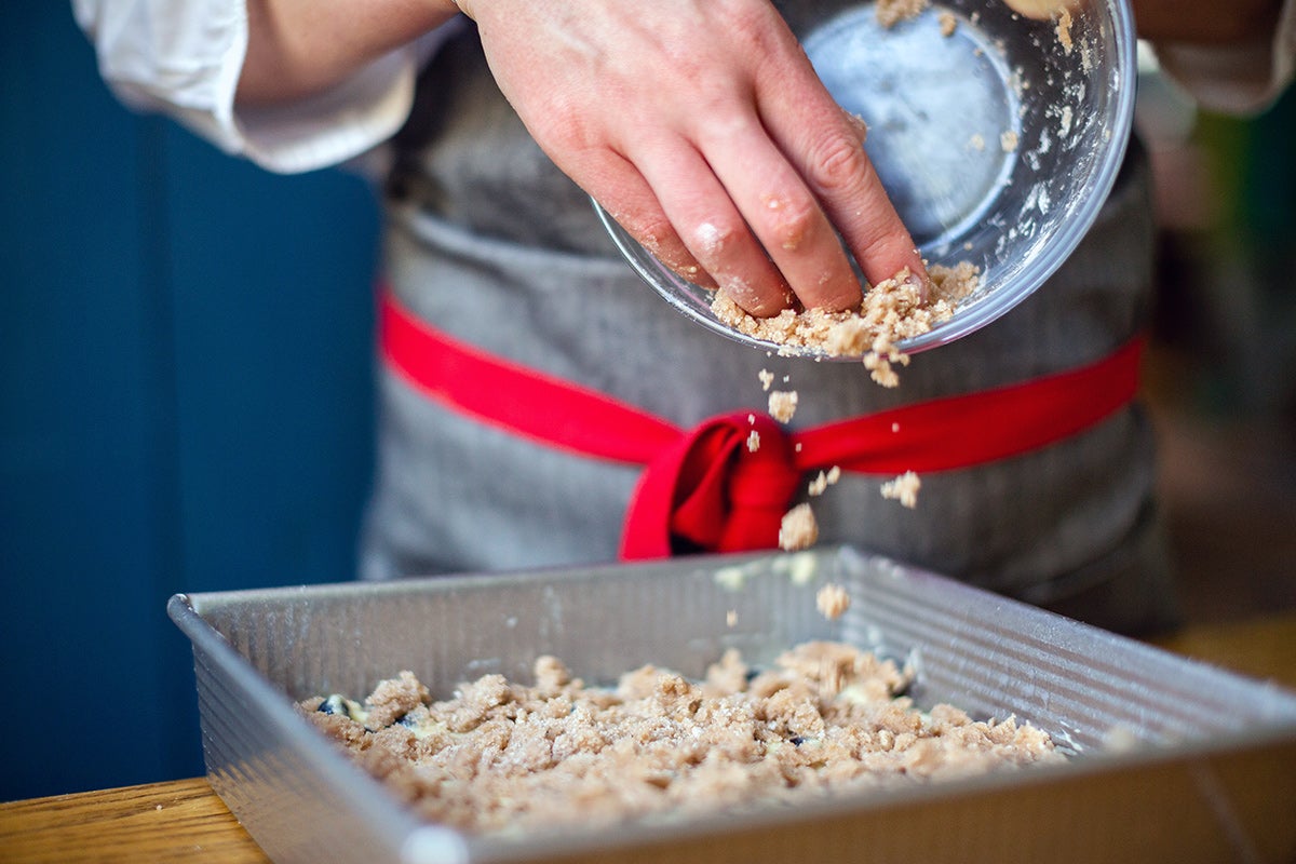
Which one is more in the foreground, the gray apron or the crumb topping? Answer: the crumb topping
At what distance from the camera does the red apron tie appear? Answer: 797mm
